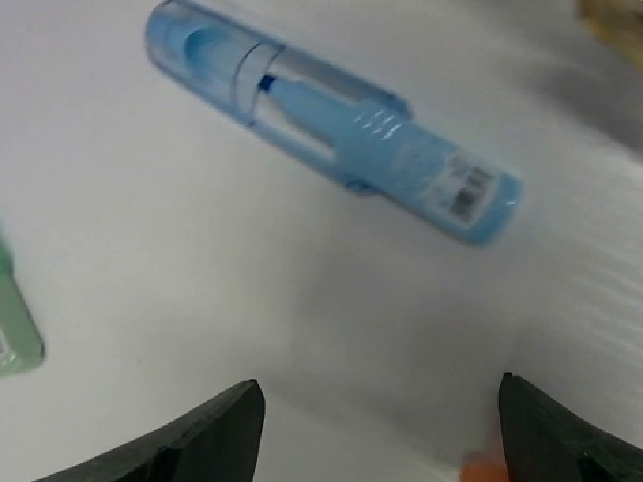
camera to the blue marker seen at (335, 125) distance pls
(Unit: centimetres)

13.9 cm

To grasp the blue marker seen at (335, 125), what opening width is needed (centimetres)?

2.7 cm

